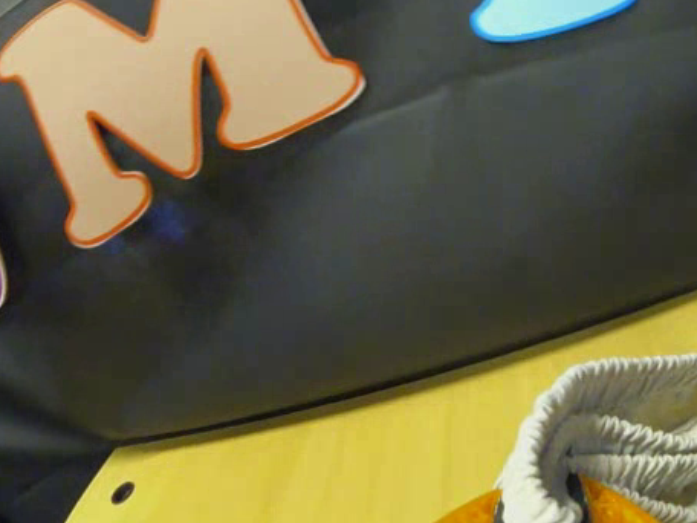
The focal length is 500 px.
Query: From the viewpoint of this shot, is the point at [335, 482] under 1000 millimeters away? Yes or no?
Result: Yes
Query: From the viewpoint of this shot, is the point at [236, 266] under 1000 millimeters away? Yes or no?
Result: Yes
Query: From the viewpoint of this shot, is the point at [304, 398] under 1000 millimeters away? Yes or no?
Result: Yes
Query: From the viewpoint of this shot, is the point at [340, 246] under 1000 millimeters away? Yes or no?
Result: Yes
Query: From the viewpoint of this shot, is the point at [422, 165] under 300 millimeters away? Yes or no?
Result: No
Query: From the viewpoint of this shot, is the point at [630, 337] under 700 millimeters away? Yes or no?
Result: Yes
